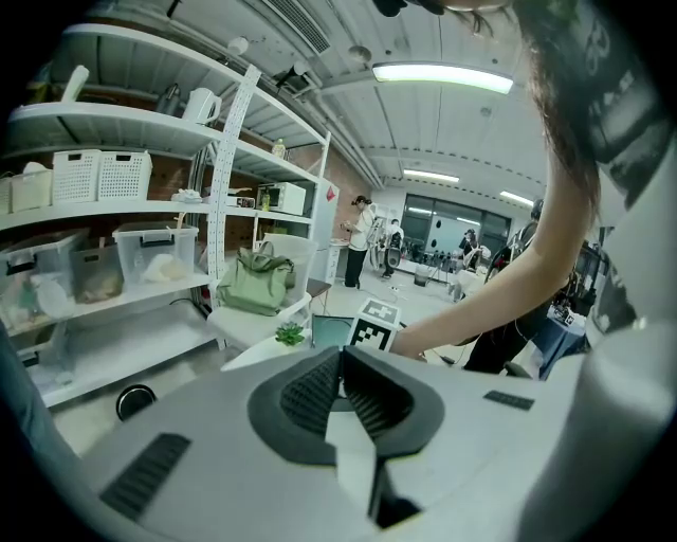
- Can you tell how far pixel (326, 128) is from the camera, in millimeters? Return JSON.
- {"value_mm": 1897}
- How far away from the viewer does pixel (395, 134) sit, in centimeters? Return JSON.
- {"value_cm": 229.9}
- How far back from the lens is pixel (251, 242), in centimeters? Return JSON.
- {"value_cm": 170.3}
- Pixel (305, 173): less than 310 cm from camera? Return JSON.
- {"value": true}
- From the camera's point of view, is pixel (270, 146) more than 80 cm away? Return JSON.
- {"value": true}
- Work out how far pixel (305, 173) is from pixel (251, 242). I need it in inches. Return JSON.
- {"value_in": 39.2}
